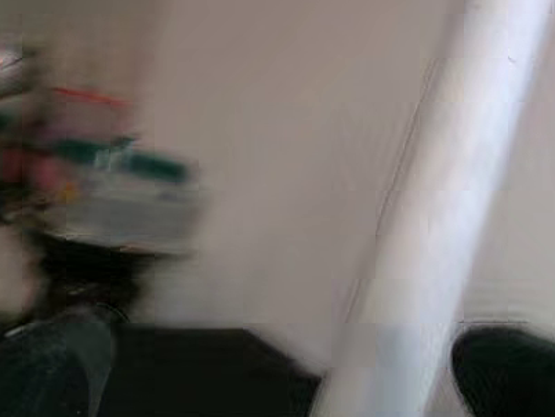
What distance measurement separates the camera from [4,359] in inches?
2.79

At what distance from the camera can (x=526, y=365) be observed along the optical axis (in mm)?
83

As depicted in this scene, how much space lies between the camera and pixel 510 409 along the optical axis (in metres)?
0.084

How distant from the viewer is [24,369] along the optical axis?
0.224ft

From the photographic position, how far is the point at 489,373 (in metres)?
0.090

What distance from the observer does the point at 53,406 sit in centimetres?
6.8

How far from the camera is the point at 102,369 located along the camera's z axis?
3.48 inches
